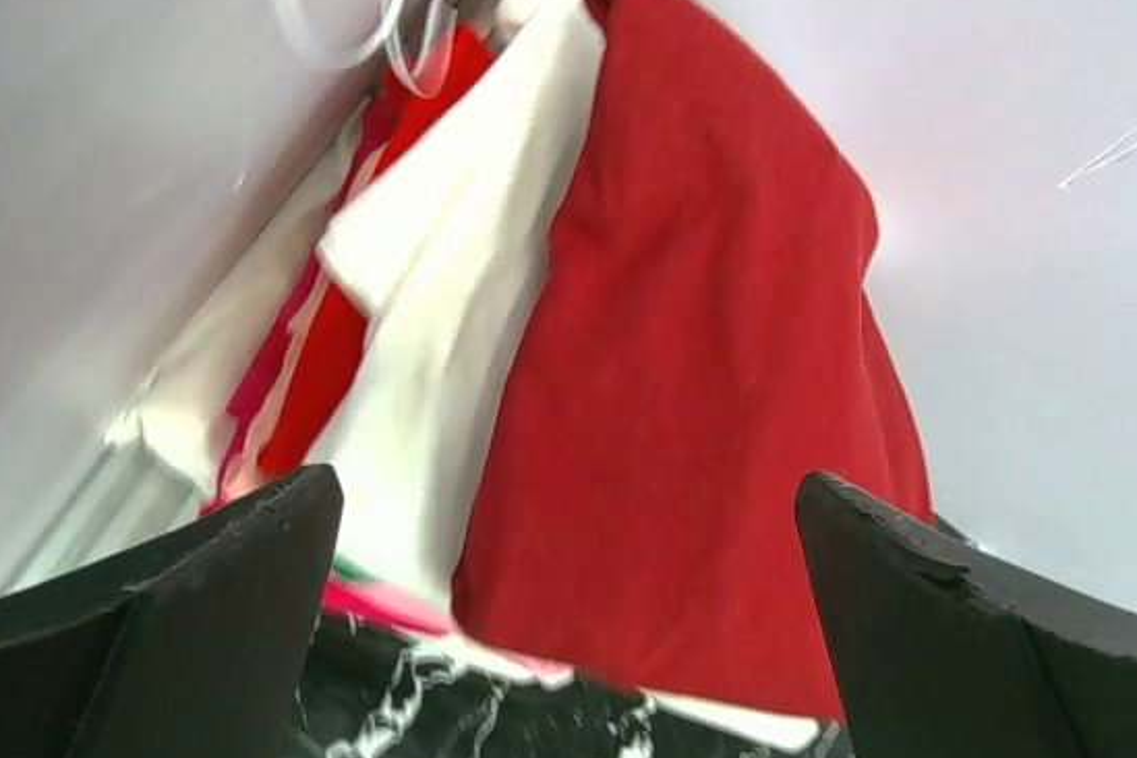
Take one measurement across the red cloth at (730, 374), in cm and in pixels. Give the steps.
Physical span ≈ 19.5 cm
Edges: (661, 688), (792, 98)
Span in pixels = √((792 - 661)² + (688 - 98)²) = 604 px
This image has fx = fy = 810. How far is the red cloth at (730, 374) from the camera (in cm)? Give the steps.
Depth = focal length · physical span / span in pixels = 810 · 19.5 / 604 = 26.2 cm
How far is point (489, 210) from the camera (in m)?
0.26
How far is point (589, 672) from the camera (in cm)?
25.0
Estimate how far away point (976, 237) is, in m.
0.38
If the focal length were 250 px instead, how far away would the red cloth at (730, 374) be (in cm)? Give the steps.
Depth = focal length · physical span / span in pixels = 250 · 19.5 / 604 = 8.1 cm
